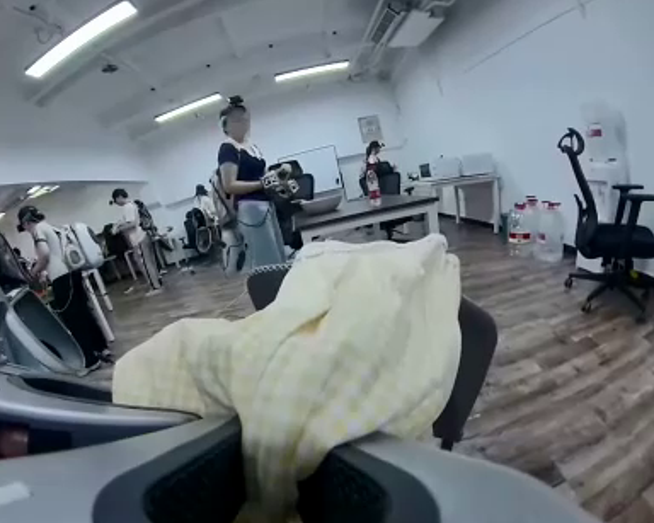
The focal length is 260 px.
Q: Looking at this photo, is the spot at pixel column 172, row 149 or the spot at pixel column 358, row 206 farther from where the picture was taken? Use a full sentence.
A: Looking at the spot at pixel column 172, row 149 and the spot at pixel column 358, row 206, the one further back is the spot at pixel column 172, row 149.
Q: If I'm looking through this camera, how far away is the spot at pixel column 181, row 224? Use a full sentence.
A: The spot at pixel column 181, row 224 is at a depth of 4.85 m.
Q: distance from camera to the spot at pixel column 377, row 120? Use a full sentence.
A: From where the picture was taken, the spot at pixel column 377, row 120 is about 5.05 m away.
